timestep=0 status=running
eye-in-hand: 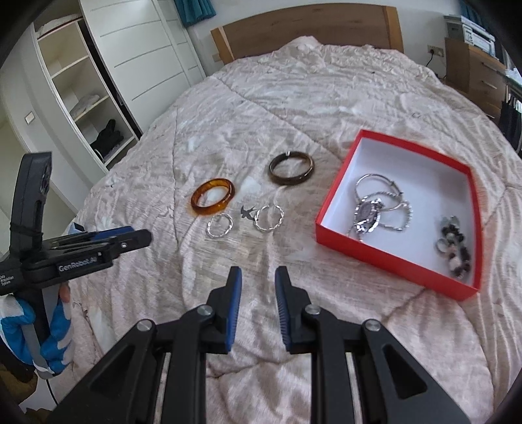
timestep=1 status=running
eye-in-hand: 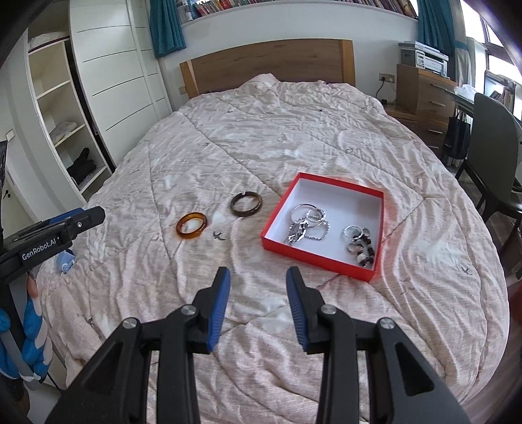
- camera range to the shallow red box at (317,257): 30 cm
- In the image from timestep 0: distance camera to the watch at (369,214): 22 cm
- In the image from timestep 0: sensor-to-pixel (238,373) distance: 15 cm
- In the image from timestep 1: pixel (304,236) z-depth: 37 cm
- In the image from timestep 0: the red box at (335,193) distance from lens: 23 cm
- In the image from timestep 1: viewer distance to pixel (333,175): 47 cm
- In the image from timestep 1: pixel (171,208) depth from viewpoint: 50 cm
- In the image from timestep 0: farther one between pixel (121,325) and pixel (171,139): Pixel (171,139)
